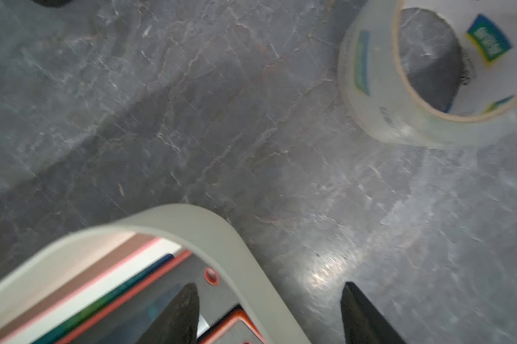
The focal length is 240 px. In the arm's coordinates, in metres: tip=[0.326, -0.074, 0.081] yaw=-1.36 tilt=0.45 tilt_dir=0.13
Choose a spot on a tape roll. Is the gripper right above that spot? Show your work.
Tape roll: at (502, 5)
Spot straight below the gripper: (269, 244)
Offset right in the image ≈ 0.129 m
Offset up in the image ≈ 0.136 m
Image right, in the arm's axes = (cos(yaw), sin(yaw)) = (cos(-1.36), sin(-1.36)) = (0.209, -0.978)
Image up, in the arm's axes = (-sin(yaw), cos(yaw)) = (0.978, 0.209)
Move = offset right · image right + offset up · image up = 0.129 · (0.209, -0.978) + 0.136 · (0.978, 0.209) = (0.160, -0.098) m
Target = tip + move = (0.326, -0.074) + (0.160, -0.098) = (0.486, -0.172) m
Length of the move = √(0.160² + (-0.098)²) = 0.188 m
Lined up (within 0.02 m)? 0.188 ≥ 0.02, so no
